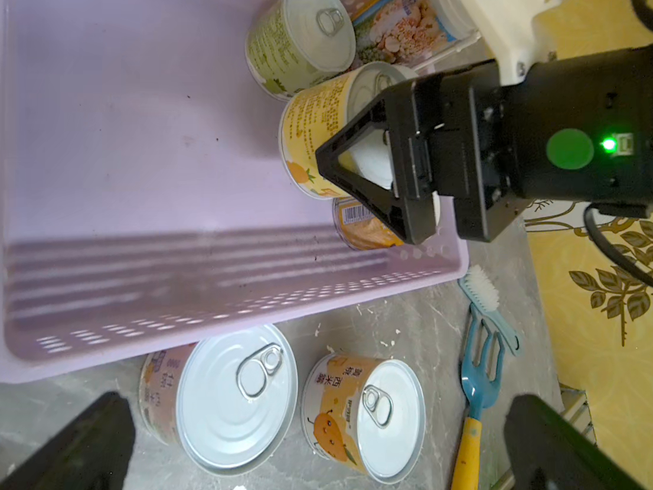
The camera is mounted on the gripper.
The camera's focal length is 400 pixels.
range to the colourful-label can located at (363,395) from gripper tips	0.203 meters
the taller white-lidded can located at (217,398) range from camera	0.212 meters
the taller white-lidded can located at (217,398) lateral position vs fingertips	left: 0.051 meters
